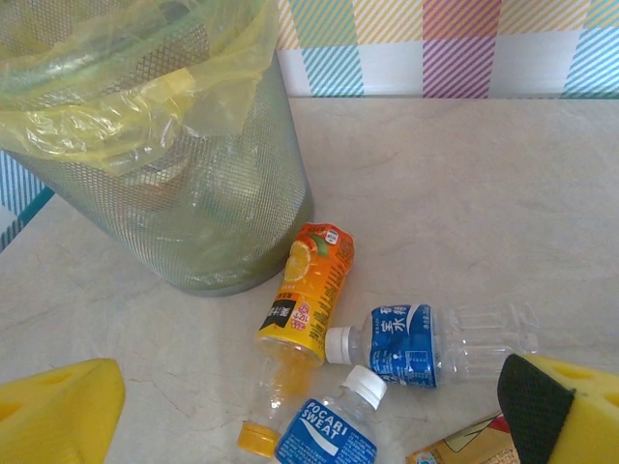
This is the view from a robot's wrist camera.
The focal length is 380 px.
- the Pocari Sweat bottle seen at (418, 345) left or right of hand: Right.
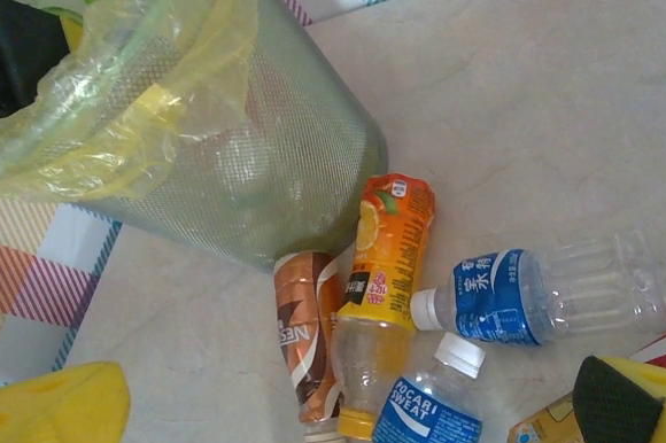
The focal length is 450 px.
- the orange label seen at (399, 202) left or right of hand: Right.
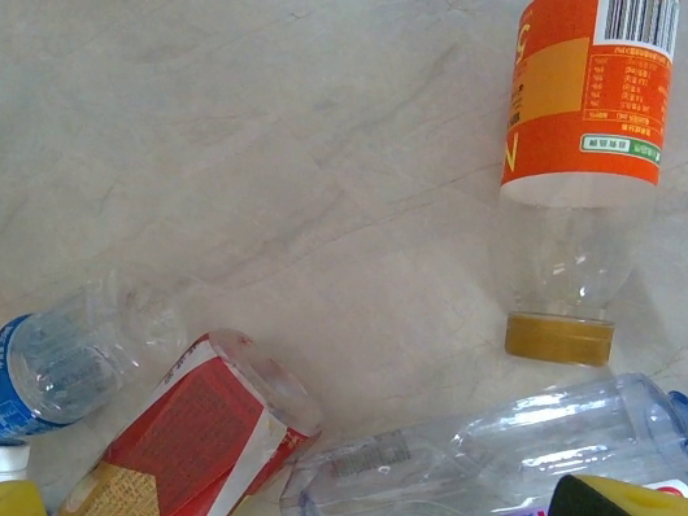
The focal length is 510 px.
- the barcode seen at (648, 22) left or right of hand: Right.
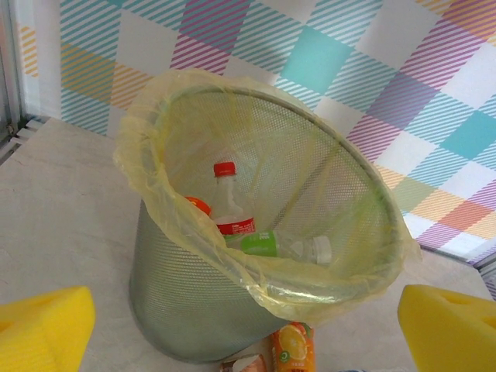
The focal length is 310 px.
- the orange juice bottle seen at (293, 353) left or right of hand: Right.
